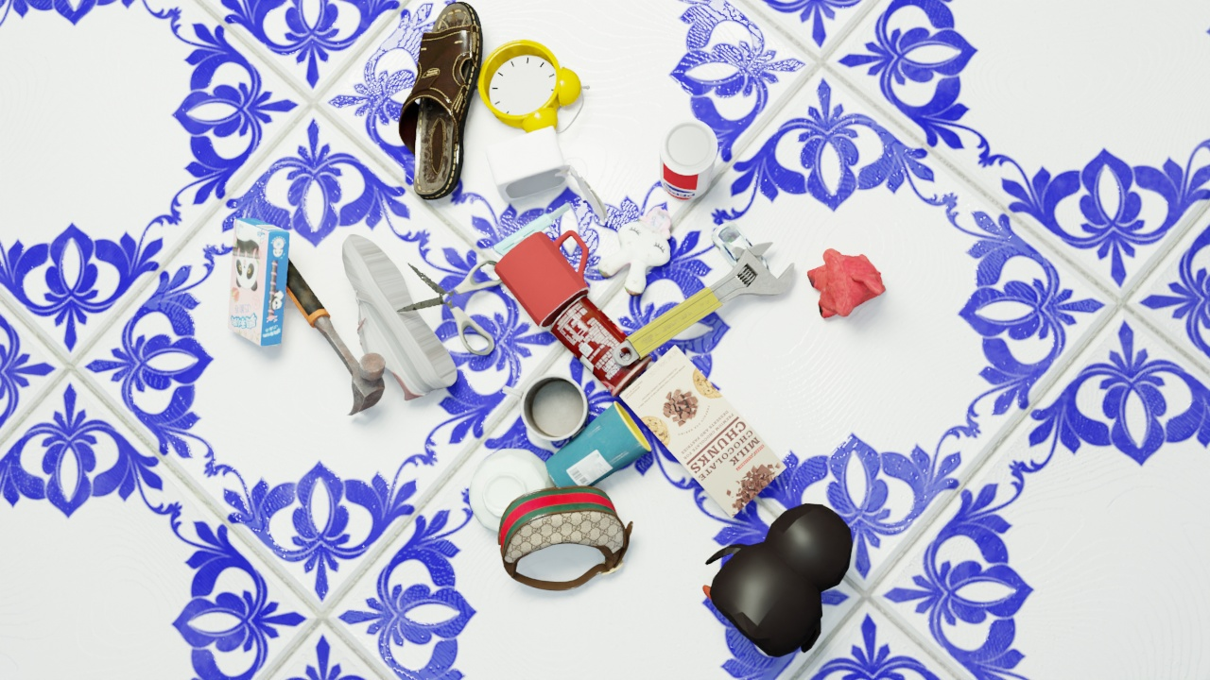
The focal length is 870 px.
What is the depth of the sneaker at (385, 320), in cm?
113.3
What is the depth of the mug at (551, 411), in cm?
111.8
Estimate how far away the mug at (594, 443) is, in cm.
110.8
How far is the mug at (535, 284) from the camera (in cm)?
113.0
